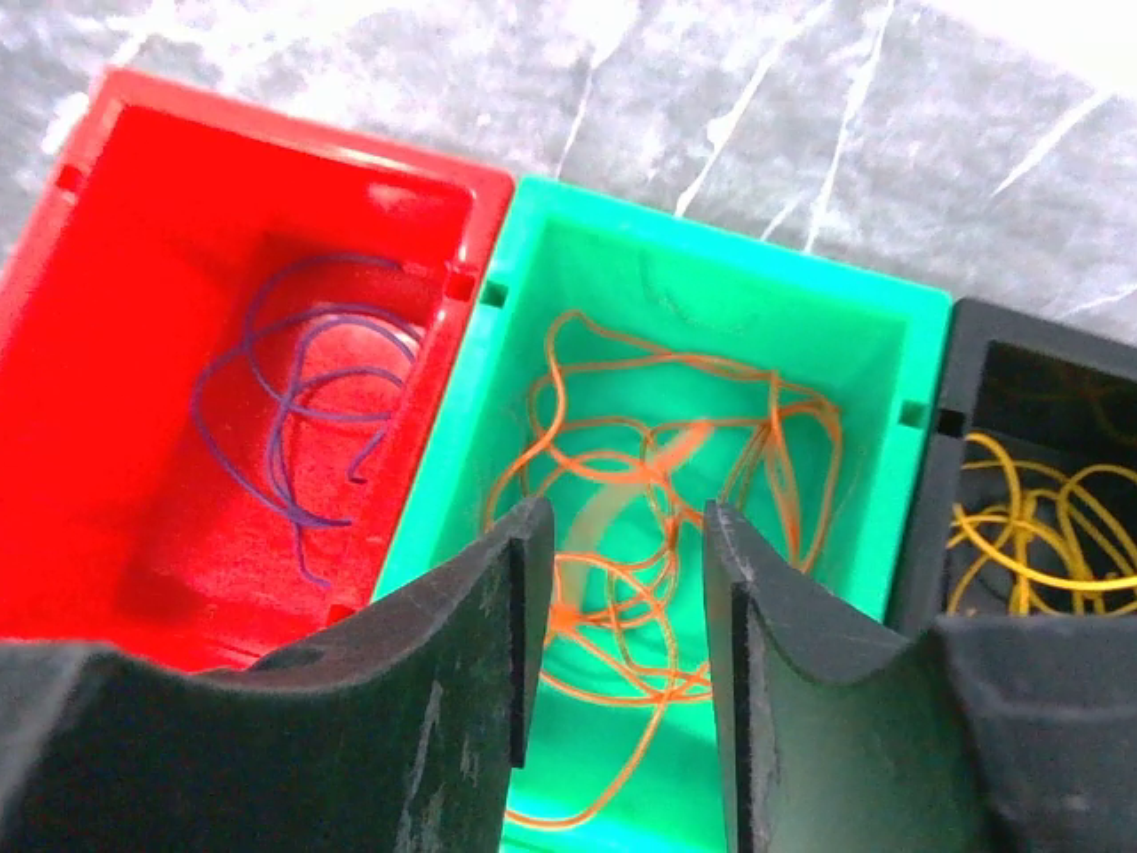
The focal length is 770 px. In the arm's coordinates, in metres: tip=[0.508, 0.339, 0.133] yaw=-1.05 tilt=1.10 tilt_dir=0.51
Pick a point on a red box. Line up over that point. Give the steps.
Red box: pixel (80, 532)
Spot straight below the gripper: (635, 555)
Offset right in the image ≈ -0.171 m
Offset up in the image ≈ 0.005 m
Image right, in the arm's axes = (cos(yaw), sin(yaw)) = (cos(-1.05), sin(-1.05)) = (0.498, -0.867)
Image up, in the arm's axes = (-sin(yaw), cos(yaw)) = (0.867, 0.498)
Move = offset right × image right + offset up × image up = -0.171 × (0.498, -0.867) + 0.005 × (0.867, 0.498) = (-0.081, 0.151) m
Target = tip + move = (0.508, 0.339) + (-0.081, 0.151) = (0.427, 0.490) m
Distance to move = √((-0.081)² + 0.151²) = 0.171 m
Lined up to begin with (within 0.02 m)? 0.171 ≥ 0.02, so no
